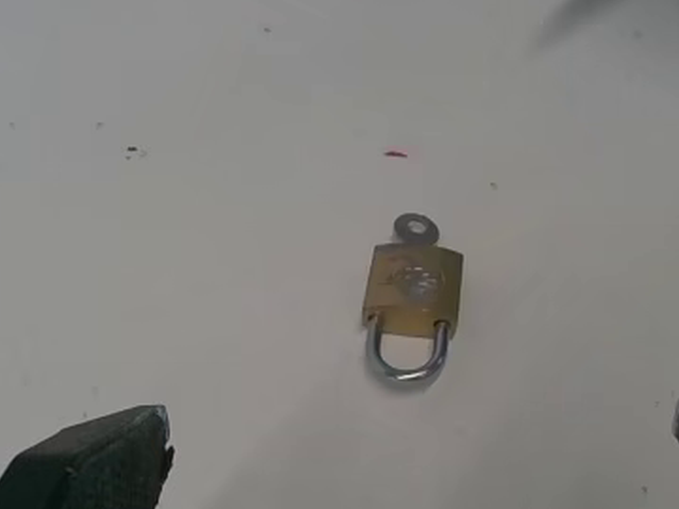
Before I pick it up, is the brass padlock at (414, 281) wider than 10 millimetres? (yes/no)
yes
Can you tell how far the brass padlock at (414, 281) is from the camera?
I'd estimate 17.4 centimetres.
